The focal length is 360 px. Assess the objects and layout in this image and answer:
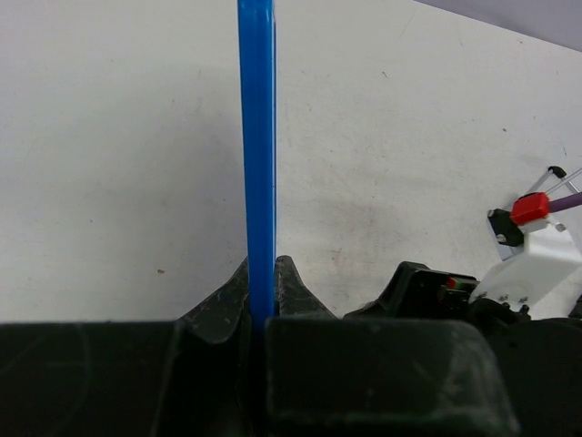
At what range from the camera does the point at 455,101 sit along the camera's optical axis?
1.751 ft

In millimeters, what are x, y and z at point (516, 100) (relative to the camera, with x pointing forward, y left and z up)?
(569, -374, 195)

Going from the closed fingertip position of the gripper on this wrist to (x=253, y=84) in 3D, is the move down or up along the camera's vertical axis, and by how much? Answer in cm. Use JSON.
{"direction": "up", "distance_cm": 4.1}

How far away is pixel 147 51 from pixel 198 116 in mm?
108

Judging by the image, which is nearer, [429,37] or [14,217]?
[14,217]

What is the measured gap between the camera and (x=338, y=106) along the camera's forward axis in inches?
18.78

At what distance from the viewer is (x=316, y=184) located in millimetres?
432

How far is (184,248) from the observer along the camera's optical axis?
1.217ft

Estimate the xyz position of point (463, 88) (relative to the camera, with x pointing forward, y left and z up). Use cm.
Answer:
(54.7, -27.7, 20.6)

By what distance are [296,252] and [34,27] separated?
1.305ft

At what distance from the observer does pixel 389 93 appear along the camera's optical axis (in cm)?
50.7

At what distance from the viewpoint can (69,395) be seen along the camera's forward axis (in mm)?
30

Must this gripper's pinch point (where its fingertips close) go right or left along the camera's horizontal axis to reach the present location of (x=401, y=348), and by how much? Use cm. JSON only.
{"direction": "right", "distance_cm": 1.6}

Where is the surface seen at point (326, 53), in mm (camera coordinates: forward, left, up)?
(502, -60, 238)

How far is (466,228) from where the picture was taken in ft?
1.527

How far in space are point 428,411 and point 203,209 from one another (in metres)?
0.374

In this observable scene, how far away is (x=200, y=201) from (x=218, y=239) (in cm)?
4.7

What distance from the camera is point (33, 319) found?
31.9cm

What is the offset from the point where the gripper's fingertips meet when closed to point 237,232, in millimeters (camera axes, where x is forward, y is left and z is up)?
(241, 45, 5)

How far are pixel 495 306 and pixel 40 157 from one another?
0.432 metres

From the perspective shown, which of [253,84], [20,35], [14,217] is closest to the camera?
[253,84]

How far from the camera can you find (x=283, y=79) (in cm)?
46.9

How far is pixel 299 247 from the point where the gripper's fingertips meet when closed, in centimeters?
25.4

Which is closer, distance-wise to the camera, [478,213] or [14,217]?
[14,217]

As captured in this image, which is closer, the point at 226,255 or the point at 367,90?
the point at 226,255

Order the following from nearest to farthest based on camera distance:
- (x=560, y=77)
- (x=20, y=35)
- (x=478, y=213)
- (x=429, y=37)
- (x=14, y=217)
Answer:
(x=14, y=217) → (x=20, y=35) → (x=478, y=213) → (x=429, y=37) → (x=560, y=77)

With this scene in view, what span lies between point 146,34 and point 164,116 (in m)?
0.120
